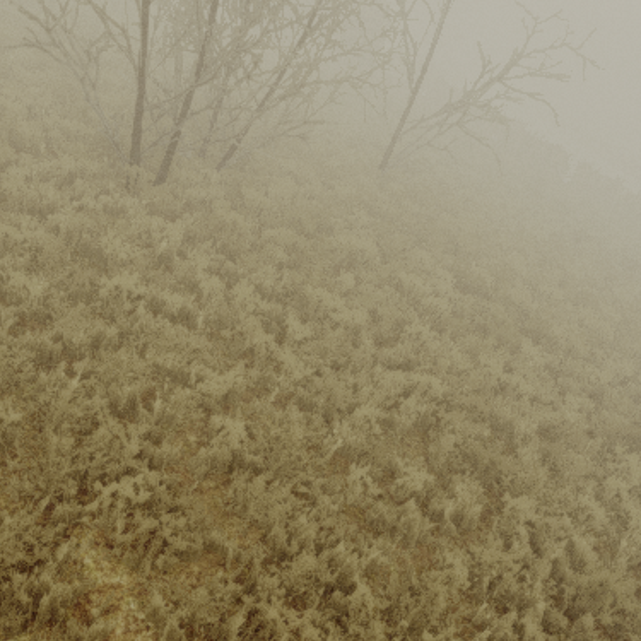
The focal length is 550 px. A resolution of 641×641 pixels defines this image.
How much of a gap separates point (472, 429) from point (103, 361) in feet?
15.3

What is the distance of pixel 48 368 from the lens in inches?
248

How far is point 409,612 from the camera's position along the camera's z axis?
5178 millimetres

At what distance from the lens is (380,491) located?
607 cm

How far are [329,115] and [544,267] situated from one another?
907 cm

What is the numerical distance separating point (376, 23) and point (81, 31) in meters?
19.4

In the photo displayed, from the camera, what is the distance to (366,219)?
11.7 m

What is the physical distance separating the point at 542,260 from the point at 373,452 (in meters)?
10.7

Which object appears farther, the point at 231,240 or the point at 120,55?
the point at 120,55

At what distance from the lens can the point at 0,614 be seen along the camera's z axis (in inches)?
174

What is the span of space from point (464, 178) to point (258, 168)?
999cm

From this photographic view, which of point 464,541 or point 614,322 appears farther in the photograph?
point 614,322

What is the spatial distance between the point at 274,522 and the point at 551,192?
22.8 meters

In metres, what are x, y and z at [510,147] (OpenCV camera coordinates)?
(10.79, -9.82, 28.99)

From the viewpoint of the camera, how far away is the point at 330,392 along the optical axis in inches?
273

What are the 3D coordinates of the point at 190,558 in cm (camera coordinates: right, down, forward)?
(-106, 196, 516)

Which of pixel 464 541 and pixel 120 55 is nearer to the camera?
pixel 464 541

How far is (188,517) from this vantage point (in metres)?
5.04

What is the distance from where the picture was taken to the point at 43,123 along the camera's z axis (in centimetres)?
1027

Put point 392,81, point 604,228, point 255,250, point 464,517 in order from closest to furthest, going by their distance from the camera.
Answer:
point 464,517 < point 255,250 < point 604,228 < point 392,81

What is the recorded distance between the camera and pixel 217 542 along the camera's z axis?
531 cm

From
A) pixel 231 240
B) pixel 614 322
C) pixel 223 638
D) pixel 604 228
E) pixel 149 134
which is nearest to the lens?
pixel 223 638

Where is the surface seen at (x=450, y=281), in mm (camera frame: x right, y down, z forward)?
(2706, -846, 11066)
